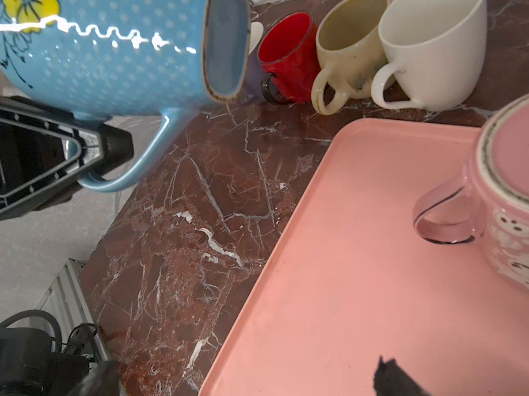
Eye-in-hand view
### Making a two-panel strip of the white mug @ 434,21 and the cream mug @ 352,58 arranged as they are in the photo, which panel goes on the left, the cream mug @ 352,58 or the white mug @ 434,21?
the cream mug

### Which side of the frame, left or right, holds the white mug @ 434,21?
right

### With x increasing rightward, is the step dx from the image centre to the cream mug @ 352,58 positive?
yes

